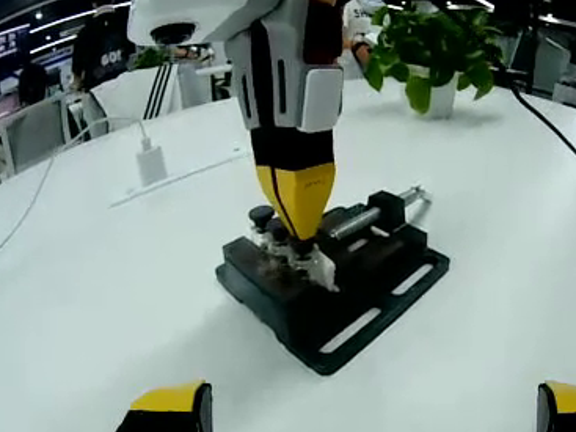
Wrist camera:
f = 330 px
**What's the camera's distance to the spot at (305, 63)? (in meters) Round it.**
0.13 m

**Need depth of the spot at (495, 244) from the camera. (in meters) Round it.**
0.28 m

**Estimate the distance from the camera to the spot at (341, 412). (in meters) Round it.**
0.16 m

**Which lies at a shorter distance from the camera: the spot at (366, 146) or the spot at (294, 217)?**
the spot at (294, 217)

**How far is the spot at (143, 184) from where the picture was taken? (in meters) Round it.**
0.47 m

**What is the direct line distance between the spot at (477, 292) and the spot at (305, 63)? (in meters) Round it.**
0.21 m

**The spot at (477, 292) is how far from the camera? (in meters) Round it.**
0.22 m

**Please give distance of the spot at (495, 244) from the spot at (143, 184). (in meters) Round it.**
0.47 m

